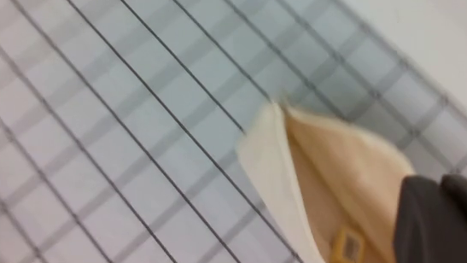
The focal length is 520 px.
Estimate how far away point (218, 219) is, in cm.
45.1
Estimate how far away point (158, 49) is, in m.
0.511
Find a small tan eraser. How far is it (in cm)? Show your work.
Location: (346, 248)
Endpoints: (332, 247), (364, 247)
Apparent span = 364 - 332 = 32 px
Actual span: about 2.7 cm
Distance from the camera = focal length * actual span / apparent span = 520 * 2.7 / 32 = 43.9 cm
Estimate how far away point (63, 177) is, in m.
0.458
